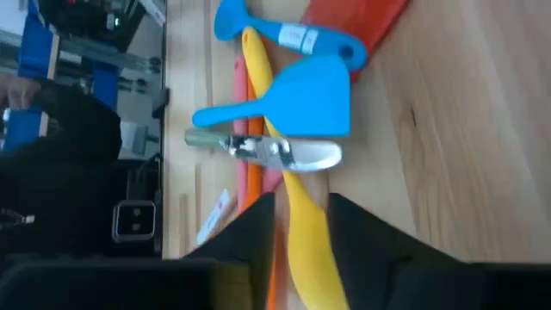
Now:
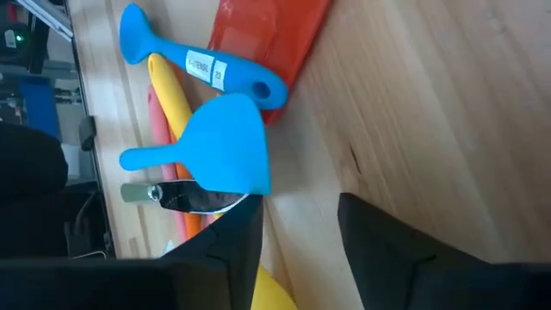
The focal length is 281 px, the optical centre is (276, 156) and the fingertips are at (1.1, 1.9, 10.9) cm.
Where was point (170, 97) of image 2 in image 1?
[258, 63]
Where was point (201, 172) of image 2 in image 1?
[281, 120]
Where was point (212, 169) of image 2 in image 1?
[293, 117]
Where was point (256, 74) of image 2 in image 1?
[344, 39]
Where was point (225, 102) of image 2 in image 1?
[315, 60]
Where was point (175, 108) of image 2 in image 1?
[260, 72]
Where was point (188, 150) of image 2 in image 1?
[271, 103]
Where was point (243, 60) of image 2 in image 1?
[331, 30]
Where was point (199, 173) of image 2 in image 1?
[278, 121]
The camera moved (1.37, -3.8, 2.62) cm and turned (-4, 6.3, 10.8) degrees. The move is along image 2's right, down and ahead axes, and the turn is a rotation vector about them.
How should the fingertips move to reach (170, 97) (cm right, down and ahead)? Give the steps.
In image 1: (258, 63)
Lens distortion: small
With the camera's turn undone = (258, 63) rotated by (4, -6.3, -10.8) degrees = (206, 47)
Parallax in y = 47 − 97 = -50 px
Pixels from centre = 47 − 156 = -109 px
Depth = (focal length × move down − pixels from centre × move ahead) ÷ parallax = (281 × (-3.8) − (-109) × 2.62) ÷ (-50) = (-1067.8 − (-285.58)) ÷ (-50) = -782.22 ÷ (-50) = 15.6 cm
Right of the camera = (x − centre x) × depth ÷ focal length = (170 − 276) × 15.6 ÷ 281 = -5.9 cm
Down from the camera = (y − centre y) × depth ÷ focal length = (97 − 156) × 15.6 ÷ 281 = -3.3 cm
Offset = (right, down, depth) − fingertips = (-5.9, -3.3, 15.6) − (1.1, 1.9, 10.9) = (-7.0, -5.2, 4.7) cm
Would closing now pinch that exact spot? no
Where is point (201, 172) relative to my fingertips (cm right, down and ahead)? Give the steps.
In image 1: (281, 120)
Lens distortion: small
With the camera's turn undone = (281, 120) rotated by (4, -6.3, -10.8) degrees = (241, 102)
Parallax in y = 102 − 172 = -70 px
Pixels from centre = 102 − 156 = -54 px
Depth = (focal length × move down − pixels from centre × move ahead) ÷ parallax = (281 × (-3.8) − (-54) × 2.62) ÷ (-70) = (-1067.8 − (-141.48)) ÷ (-70) = -926.32 ÷ (-70) = 13.2 cm
Right of the camera = (x − centre x) × depth ÷ focal length = (201 − 276) × 13.2 ÷ 281 = -3.5 cm
Down from the camera = (y − centre y) × depth ÷ focal length = (172 − 156) × 13.2 ÷ 281 = 0.8 cm
Offset = (right, down, depth) − fingertips = (-3.5, 0.8, 13.2) − (1.1, 1.9, 10.9) = (-4.6, -1.1, 2.3) cm
Would closing now pinch that exact spot? no
